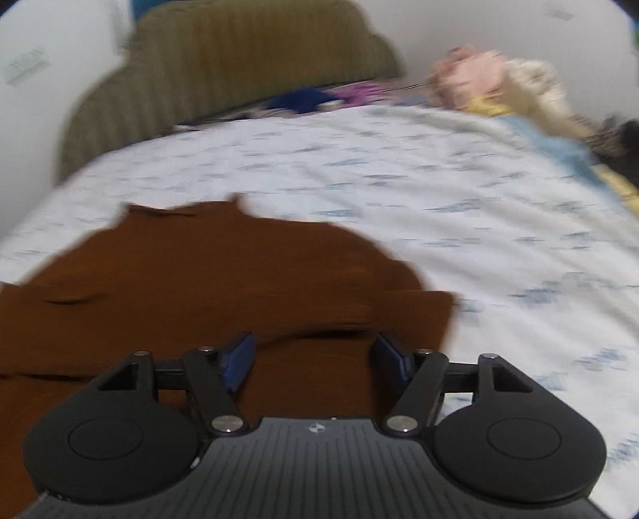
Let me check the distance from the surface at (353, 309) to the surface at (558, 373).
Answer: 5.4 in
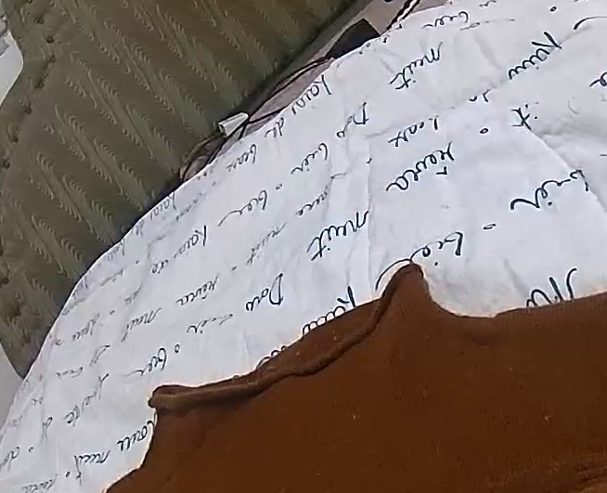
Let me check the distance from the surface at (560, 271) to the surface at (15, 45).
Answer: 44.2 in
